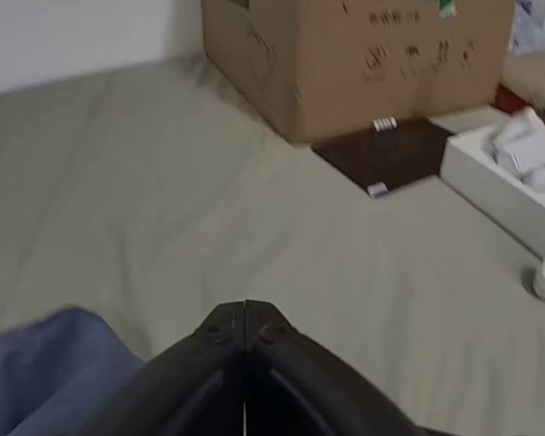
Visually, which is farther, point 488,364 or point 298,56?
point 298,56

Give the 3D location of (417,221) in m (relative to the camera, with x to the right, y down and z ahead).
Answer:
(0.186, 0.009, 0.498)

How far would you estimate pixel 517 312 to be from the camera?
0.379 metres

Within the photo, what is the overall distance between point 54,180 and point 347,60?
0.497m

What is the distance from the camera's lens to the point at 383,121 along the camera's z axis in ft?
2.277

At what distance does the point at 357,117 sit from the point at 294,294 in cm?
37.7

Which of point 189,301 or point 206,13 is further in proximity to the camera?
point 206,13

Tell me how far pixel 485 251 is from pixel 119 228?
1.485 feet

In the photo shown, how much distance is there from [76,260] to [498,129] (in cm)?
62.7

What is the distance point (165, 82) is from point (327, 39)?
46.9cm

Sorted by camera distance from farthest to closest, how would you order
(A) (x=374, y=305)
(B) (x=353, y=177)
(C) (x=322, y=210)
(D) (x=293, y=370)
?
(B) (x=353, y=177) > (C) (x=322, y=210) > (A) (x=374, y=305) > (D) (x=293, y=370)

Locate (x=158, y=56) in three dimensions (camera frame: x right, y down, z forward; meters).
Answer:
(-0.318, -0.445, 1.029)

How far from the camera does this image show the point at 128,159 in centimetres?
61.0

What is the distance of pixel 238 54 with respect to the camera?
0.789 meters

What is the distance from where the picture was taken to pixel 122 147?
638 mm

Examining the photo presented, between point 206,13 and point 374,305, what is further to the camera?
point 206,13

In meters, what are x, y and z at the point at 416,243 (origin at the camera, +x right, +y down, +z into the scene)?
(0.172, 0.034, 0.467)

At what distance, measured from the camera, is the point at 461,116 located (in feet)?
2.438

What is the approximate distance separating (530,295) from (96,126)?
744mm

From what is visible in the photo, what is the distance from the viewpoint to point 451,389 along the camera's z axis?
12.66 inches

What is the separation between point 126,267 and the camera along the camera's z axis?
0.430 m

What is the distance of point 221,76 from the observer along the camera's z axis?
90.7cm

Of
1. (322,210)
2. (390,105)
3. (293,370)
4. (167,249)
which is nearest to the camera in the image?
(293,370)
